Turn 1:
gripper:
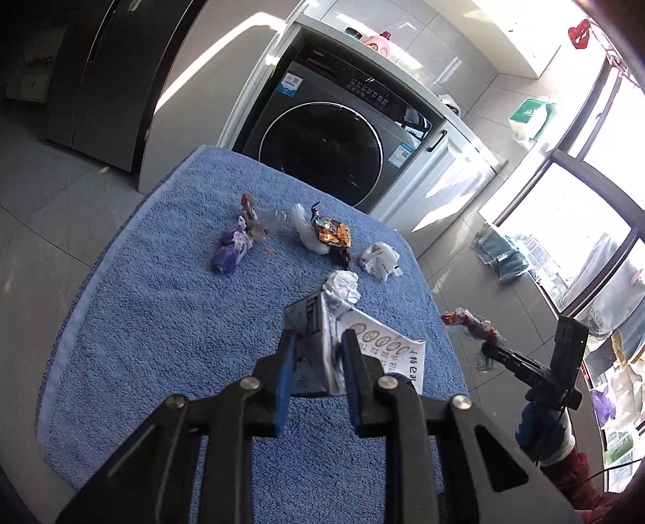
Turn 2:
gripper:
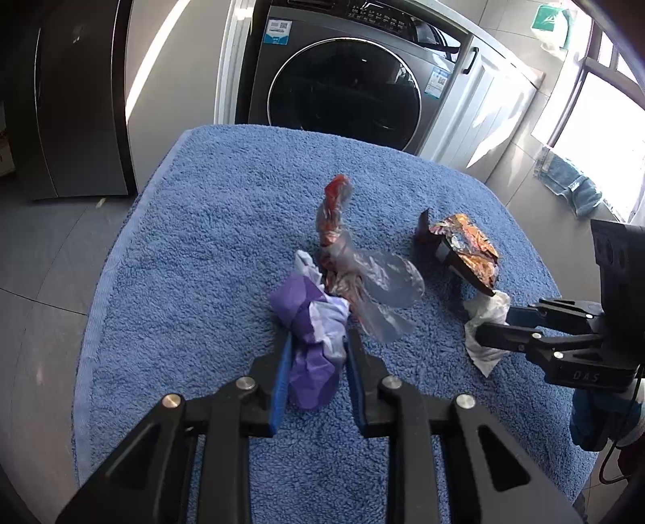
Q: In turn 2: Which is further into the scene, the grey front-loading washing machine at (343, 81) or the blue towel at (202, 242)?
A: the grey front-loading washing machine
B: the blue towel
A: A
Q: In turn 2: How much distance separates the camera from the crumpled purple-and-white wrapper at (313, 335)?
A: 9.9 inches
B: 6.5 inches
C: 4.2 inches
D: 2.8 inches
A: C
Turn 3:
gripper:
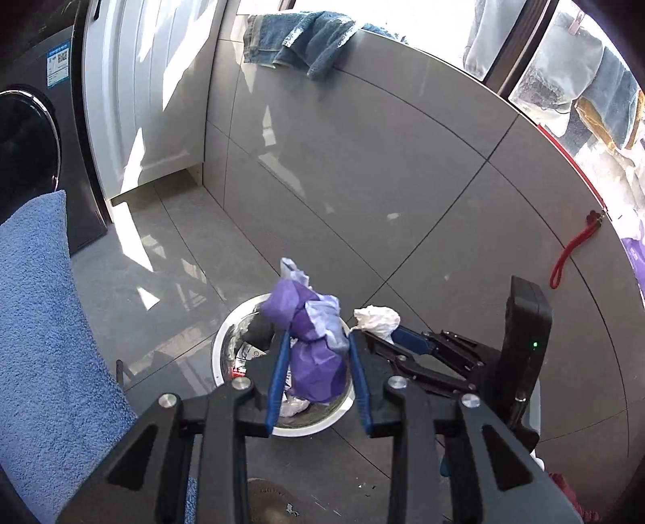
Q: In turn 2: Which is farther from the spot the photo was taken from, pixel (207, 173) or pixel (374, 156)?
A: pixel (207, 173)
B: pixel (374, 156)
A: B
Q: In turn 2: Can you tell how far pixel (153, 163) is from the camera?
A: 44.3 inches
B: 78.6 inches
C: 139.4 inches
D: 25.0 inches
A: D
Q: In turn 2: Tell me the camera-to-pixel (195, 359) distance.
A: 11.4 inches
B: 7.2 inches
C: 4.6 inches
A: C
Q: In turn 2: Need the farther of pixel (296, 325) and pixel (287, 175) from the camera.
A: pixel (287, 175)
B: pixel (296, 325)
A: A
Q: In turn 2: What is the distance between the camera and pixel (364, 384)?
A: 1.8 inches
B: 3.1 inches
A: B
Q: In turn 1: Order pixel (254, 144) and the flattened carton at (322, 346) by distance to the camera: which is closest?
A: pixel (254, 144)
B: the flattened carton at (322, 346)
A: B
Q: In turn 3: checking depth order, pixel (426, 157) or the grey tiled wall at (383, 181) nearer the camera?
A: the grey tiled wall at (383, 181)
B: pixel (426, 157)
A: B
